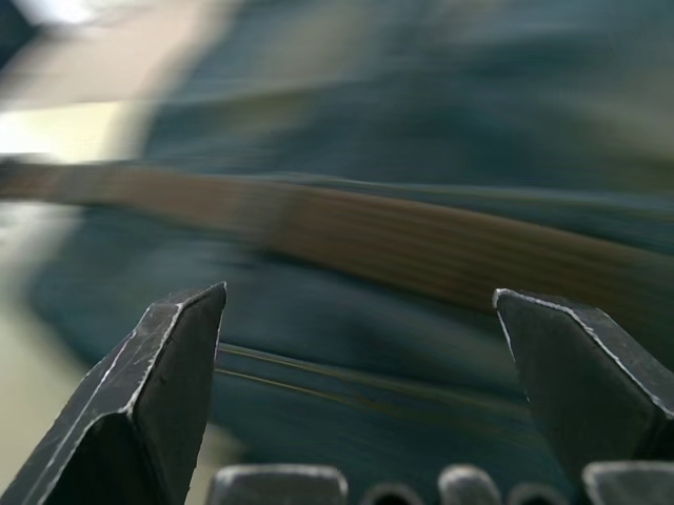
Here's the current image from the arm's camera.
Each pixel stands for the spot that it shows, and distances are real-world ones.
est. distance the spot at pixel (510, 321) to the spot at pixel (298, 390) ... 8 cm
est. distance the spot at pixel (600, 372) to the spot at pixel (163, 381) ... 7 cm
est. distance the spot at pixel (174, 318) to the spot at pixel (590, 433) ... 7 cm
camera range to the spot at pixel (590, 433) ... 7 cm
